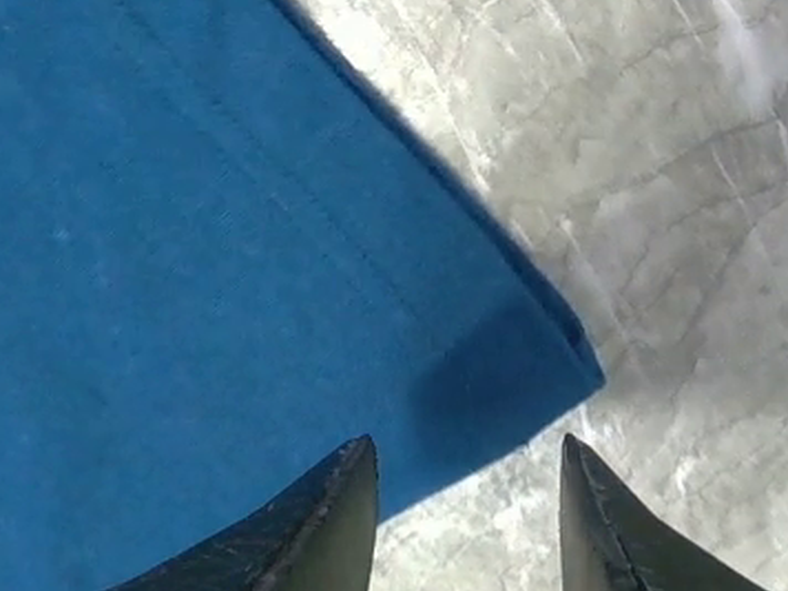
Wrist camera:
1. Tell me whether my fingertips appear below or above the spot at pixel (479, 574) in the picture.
above
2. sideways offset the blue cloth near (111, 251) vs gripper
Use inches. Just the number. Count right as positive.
-2.7
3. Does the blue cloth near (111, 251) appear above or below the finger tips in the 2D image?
above
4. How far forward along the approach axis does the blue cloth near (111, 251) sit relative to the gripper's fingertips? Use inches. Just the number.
1.5
